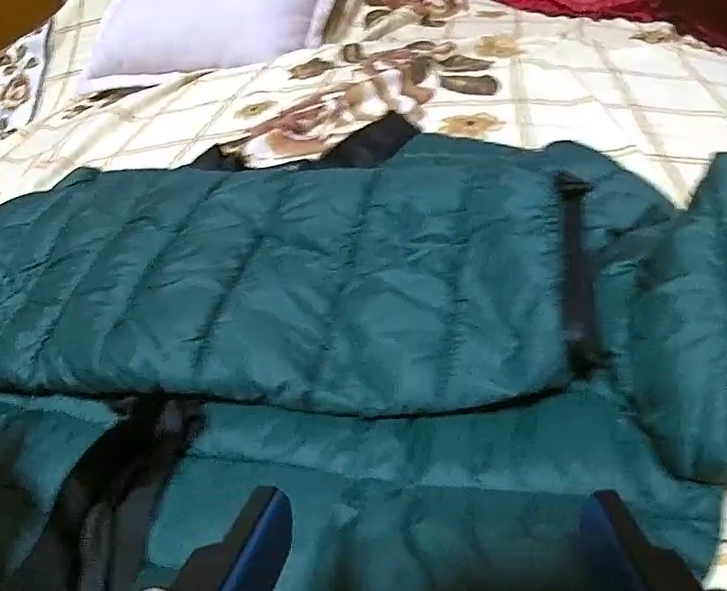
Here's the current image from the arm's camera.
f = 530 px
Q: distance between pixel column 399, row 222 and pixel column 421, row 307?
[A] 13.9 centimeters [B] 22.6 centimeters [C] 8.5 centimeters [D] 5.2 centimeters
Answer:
[D] 5.2 centimeters
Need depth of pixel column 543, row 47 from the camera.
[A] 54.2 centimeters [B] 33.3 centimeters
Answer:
[A] 54.2 centimeters
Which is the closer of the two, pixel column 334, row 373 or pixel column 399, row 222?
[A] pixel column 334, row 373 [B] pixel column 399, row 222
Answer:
[A] pixel column 334, row 373
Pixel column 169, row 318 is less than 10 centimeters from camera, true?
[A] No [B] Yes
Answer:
[A] No
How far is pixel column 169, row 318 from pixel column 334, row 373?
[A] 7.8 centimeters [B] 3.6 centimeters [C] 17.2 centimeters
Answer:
[A] 7.8 centimeters
